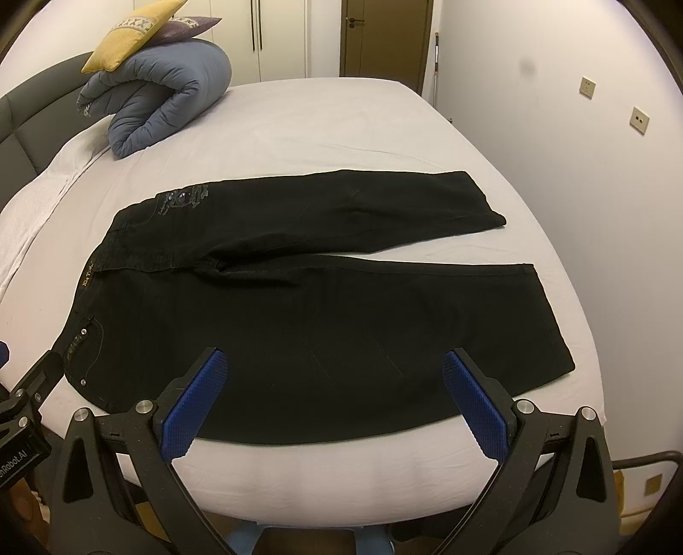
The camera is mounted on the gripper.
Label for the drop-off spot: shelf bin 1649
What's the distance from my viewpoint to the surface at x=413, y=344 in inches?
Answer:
13.4 inches
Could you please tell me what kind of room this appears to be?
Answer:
A bedroom
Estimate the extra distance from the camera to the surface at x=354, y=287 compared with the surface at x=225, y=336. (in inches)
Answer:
2.0 inches
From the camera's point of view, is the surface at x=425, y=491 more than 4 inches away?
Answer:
yes
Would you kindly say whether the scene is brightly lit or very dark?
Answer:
Brightly lit
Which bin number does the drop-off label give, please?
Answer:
Bin 1649
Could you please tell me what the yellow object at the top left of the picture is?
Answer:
It is a yellow cushion with a patterned band.
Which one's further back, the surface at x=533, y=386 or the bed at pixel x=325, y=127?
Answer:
the bed at pixel x=325, y=127
